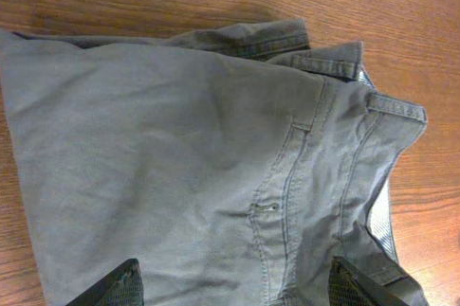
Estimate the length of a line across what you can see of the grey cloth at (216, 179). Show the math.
Physical size ≈ 27.3 cm
Opposite edges: (20, 185), (388, 174)
Size in the image = √((388 - 20)² + (185 - 174)²) = 368 px
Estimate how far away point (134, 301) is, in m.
0.088
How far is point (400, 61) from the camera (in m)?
0.351
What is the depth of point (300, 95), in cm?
22.1
